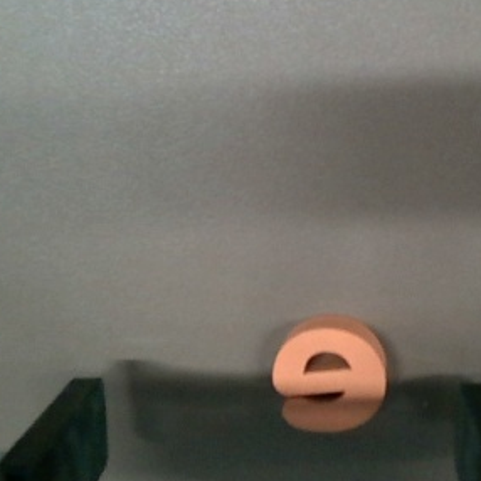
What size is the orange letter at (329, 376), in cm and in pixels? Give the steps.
Actual span ≈ 2.6 cm
Edge pixels: (329, 315), (329, 431)
Apparent span = 431 - 315 = 116 px
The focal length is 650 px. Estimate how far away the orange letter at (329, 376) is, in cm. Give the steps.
Distance from the camera = focal length * actual span / apparent span = 650 * 2.6 / 116 = 14.6 cm
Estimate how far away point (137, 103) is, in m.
0.15
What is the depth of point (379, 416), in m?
0.15
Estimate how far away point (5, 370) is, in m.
0.16
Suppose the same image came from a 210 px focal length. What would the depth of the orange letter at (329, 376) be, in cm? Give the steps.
Distance from the camera = focal length * actual span / apparent span = 210 * 2.6 / 116 = 4.7 cm
